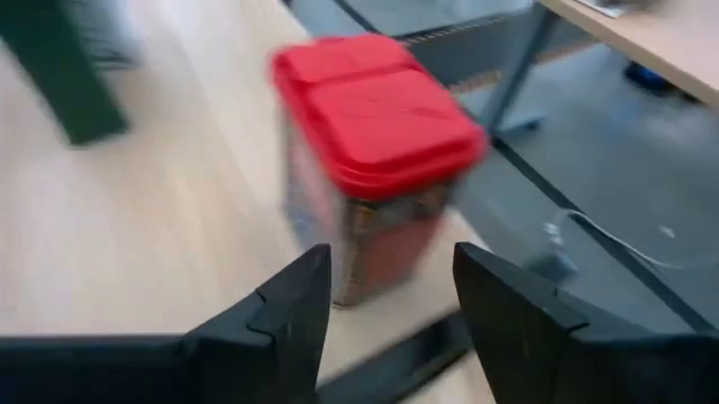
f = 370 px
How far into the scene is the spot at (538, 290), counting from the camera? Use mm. 73 mm
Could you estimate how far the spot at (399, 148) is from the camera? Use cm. 9.4 cm
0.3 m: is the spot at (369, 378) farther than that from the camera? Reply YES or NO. NO
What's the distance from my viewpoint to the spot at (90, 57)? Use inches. 6.4 in
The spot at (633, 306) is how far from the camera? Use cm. 116.9 cm
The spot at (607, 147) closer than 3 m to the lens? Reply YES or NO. YES
